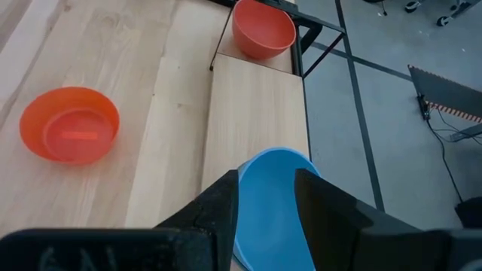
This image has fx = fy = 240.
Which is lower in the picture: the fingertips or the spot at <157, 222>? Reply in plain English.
The spot at <157, 222> is lower in the picture.
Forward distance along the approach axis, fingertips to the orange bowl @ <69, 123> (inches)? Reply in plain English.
Looking down the gripper's axis, the fingertips are behind the orange bowl @ <69, 123> by 10.3 in.
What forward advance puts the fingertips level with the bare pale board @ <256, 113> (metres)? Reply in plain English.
Along the tool axis, the bare pale board @ <256, 113> sits beyond the tool tip by 0.348 m.
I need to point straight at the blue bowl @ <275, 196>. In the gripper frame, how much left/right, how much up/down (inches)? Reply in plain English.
To center the blue bowl @ <275, 196> on the tool axis, the gripper moves 1.5 in right and 5.9 in down.
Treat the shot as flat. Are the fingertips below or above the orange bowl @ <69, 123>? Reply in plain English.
In the shot, the fingertips are below the orange bowl @ <69, 123>.
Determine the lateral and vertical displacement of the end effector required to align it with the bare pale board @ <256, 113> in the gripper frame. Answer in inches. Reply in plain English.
The alignment correction needed for the bare pale board @ <256, 113> in the gripper's frame is 0.6 in right and 2.5 in down.
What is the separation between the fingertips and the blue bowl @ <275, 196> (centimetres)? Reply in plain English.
Right now, the blue bowl @ <275, 196> is 25.7 cm from the gripper tips.
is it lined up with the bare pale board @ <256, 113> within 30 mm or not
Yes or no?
no
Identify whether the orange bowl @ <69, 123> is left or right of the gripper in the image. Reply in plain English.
Measured against the claw, the orange bowl @ <69, 123> lies left.
